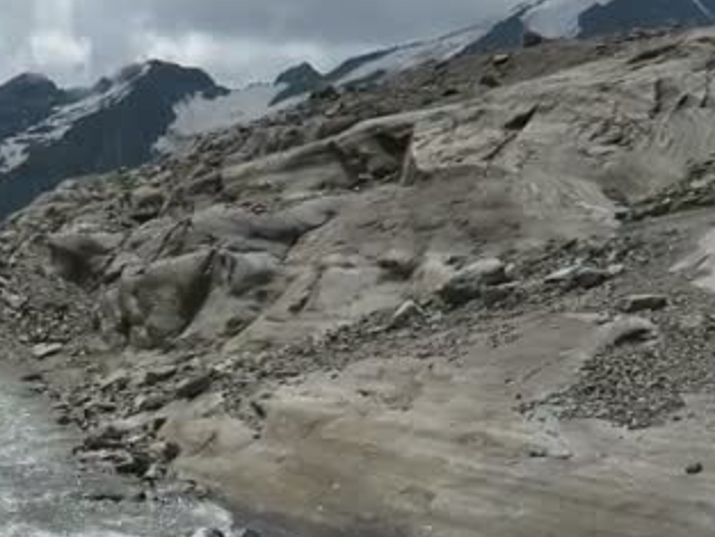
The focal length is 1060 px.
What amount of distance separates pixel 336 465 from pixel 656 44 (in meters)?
40.6

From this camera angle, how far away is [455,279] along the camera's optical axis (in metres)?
37.3

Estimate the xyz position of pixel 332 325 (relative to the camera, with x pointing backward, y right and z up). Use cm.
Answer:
(-3892, -94, -210)

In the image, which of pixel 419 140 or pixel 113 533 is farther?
pixel 419 140

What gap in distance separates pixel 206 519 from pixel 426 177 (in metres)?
24.5

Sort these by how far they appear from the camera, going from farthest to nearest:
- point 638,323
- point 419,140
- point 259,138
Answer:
point 259,138 → point 419,140 → point 638,323

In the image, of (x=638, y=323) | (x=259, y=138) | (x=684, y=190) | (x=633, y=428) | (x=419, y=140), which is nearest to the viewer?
(x=633, y=428)

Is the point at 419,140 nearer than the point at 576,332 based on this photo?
No

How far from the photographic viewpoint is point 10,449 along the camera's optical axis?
112 feet

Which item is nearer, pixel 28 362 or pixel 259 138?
pixel 28 362

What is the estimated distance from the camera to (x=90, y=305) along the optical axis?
57.9m

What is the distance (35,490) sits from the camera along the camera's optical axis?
2896 centimetres

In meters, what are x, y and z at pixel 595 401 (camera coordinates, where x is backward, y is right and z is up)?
(-25.81, 5.65, -3.18)

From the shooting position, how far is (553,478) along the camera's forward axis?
75.2ft

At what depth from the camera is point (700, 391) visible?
2502 centimetres

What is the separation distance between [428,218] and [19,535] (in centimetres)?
2396

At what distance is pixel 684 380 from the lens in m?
25.7

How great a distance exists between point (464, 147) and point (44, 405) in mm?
21948

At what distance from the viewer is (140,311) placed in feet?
163

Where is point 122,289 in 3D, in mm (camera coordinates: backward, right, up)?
(-52362, -11809, -1025)

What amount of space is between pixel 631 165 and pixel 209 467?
79.4 ft

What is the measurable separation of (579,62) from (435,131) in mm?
15186

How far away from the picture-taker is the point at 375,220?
46.2m
